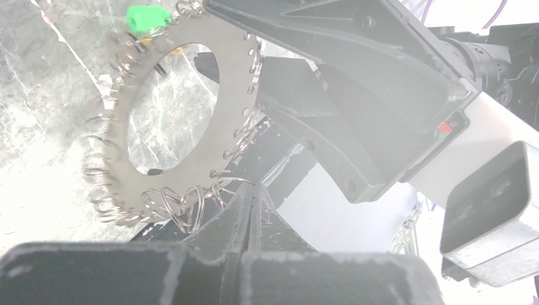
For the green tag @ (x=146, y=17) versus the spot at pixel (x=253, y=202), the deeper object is the green tag @ (x=146, y=17).
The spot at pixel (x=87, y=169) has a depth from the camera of 10.1 inches.
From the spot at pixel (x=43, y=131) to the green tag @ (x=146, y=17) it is 4.6 inches.
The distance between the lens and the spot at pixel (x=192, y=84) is 12.1 inches.
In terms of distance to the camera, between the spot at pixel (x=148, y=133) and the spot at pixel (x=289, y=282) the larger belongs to the spot at pixel (x=148, y=133).
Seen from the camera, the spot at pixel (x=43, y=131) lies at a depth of 9.1 inches.
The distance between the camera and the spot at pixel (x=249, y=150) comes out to 14.7 inches.
